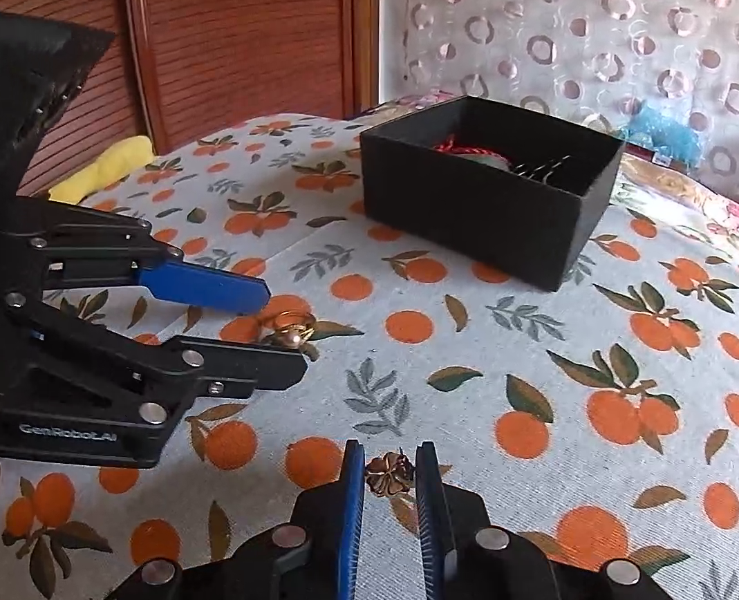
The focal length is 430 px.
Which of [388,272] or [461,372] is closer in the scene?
[461,372]

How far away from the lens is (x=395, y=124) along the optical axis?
0.248 meters

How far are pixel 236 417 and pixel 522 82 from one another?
2.141 m

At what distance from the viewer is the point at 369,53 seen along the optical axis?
2078 millimetres

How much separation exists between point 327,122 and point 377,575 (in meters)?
0.425

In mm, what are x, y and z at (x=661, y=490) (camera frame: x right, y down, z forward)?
(111, 69, 121)

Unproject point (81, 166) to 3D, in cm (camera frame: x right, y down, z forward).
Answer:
(-61.8, -30.7, 73.5)

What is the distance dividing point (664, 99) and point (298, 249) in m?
2.022

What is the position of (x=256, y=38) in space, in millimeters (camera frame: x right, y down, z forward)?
(-298, -695, 940)

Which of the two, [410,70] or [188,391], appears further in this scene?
[410,70]

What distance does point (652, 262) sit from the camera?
9.00 inches

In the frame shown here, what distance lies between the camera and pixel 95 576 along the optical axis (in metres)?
0.105

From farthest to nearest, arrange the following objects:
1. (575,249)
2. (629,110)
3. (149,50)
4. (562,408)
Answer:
(629,110), (149,50), (575,249), (562,408)

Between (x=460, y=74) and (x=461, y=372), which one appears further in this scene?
(x=460, y=74)

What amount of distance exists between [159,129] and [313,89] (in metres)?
0.532

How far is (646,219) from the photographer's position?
26.4 centimetres

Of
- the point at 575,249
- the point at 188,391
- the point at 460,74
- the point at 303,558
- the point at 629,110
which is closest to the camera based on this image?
the point at 303,558

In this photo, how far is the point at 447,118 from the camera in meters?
0.289

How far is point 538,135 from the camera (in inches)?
10.86

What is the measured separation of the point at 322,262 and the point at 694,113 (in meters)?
2.046

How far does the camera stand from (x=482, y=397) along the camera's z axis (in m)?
0.160

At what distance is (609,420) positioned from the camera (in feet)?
0.483

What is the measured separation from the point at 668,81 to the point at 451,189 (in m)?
1.975
